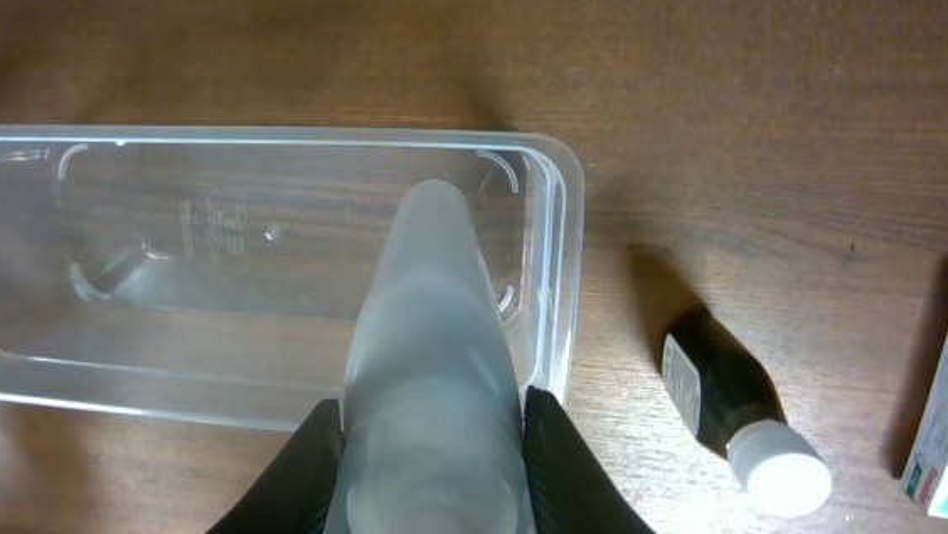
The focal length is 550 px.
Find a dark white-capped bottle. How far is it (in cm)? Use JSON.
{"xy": [719, 384], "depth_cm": 24.5}
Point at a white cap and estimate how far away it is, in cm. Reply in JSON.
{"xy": [778, 469], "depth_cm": 20.5}
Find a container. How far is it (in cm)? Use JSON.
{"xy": [125, 267], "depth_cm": 35.1}
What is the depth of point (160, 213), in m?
0.338
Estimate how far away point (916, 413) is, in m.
0.303
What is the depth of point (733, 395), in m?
0.238
